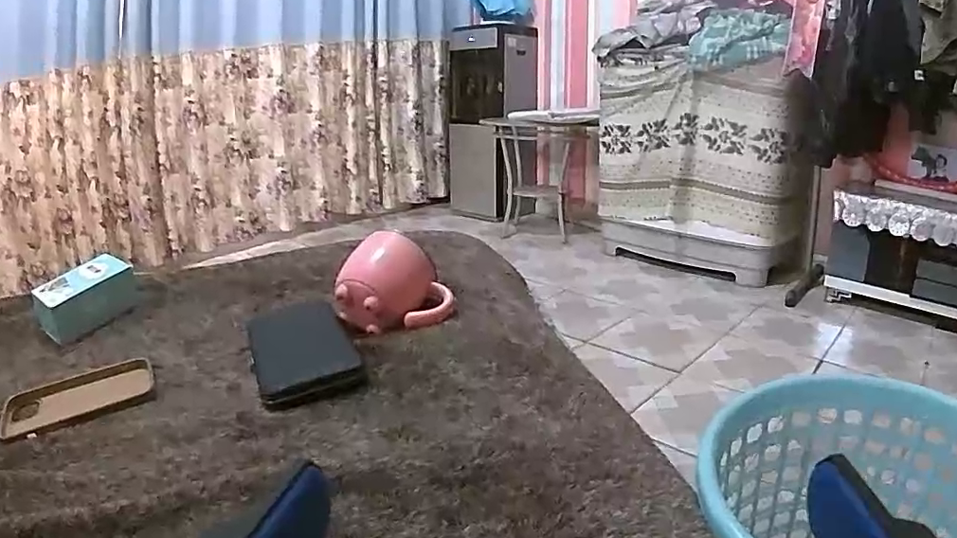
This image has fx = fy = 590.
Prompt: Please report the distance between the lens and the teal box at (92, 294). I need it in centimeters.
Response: 44.2 cm

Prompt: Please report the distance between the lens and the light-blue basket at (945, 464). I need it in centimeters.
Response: 36.6 cm

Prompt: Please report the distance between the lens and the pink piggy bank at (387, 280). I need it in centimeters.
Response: 46.7 cm

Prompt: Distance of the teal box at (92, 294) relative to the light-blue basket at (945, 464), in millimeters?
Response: 781 mm

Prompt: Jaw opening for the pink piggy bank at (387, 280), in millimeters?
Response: 91 mm

